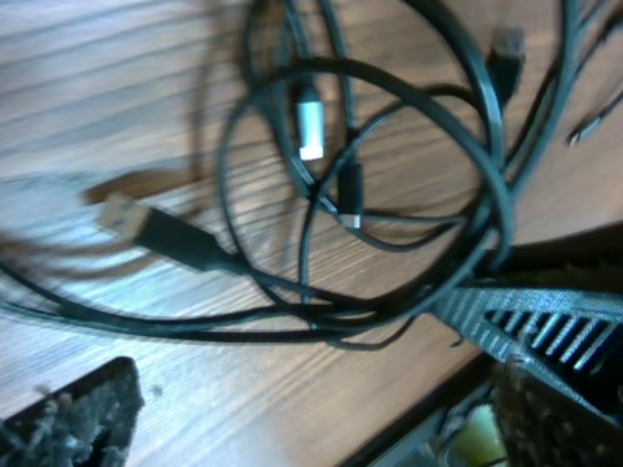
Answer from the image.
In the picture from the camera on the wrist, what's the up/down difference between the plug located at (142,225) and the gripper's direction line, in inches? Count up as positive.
+0.5
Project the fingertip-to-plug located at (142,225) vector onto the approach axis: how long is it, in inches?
2.2
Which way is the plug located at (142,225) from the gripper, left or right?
left
